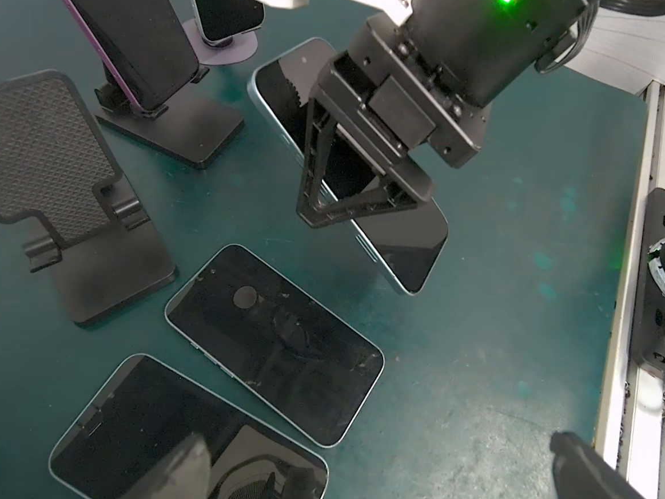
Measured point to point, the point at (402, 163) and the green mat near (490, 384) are 0.188m apart.
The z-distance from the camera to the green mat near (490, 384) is 0.272m.
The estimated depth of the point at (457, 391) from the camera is 0.270m.
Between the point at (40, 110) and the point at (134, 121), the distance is 0.143m.
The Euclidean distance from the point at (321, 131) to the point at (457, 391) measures 0.198m.
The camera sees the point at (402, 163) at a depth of 0.164m.
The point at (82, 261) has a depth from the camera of 0.300m.
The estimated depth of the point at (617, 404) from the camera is 0.267m.
